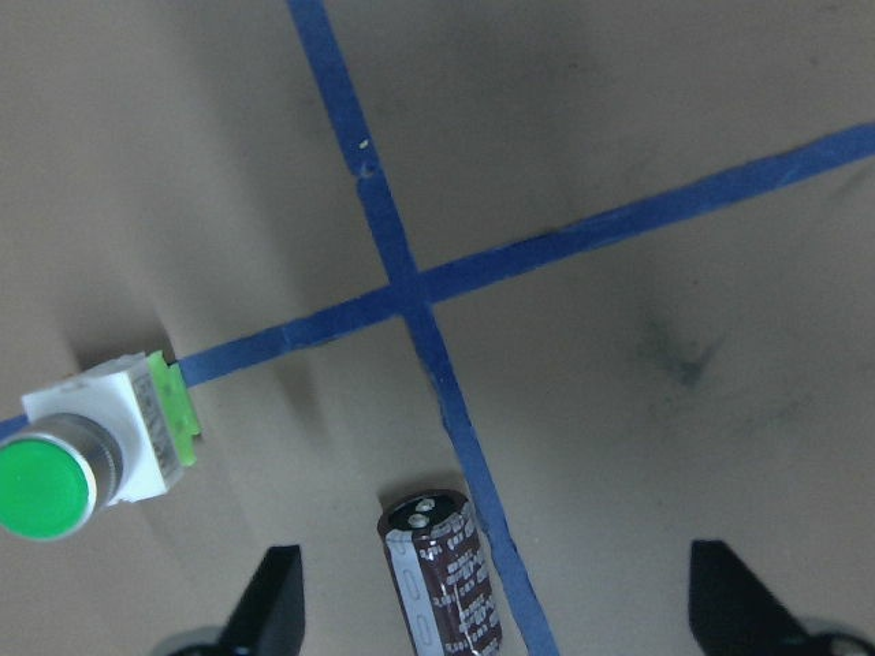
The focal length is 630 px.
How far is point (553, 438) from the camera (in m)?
0.212
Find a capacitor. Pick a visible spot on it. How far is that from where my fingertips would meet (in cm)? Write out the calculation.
Where the fingertips would meet: pixel (490, 557), depth ~ 16.0 cm
Capacitor: pixel (435, 556), depth ~ 18.7 cm
Ahead = object depth - fingertip depth = 18.7 - 16.0 = 2.7 cm
Right of the fingertips ~ -1.4 cm
Down from the fingertips ~ 1.0 cm
Straight-line distance = sqrt(ahead**2 + right**2 + down**2) = sqrt(2.7**2 + (-1.4)**2 + 1.0**2) = 3.2 cm
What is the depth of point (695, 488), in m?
0.217
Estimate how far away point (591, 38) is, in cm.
18.9
